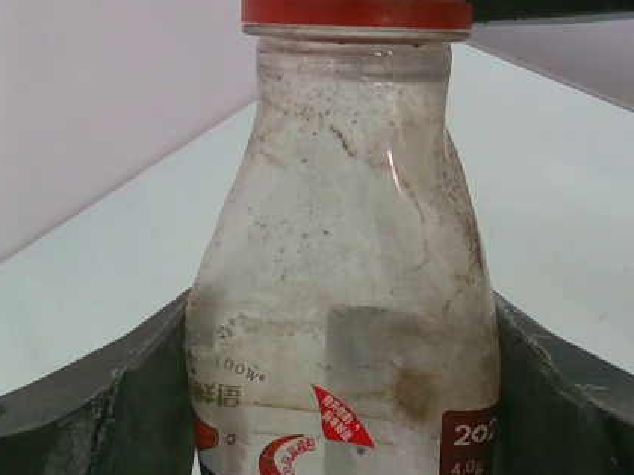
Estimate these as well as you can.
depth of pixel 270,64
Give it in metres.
Roughly 0.111 m
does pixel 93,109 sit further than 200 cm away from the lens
No
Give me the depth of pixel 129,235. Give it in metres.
Roughly 0.701 m
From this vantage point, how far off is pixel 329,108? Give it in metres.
Roughly 0.106 m
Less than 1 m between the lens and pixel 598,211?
Yes
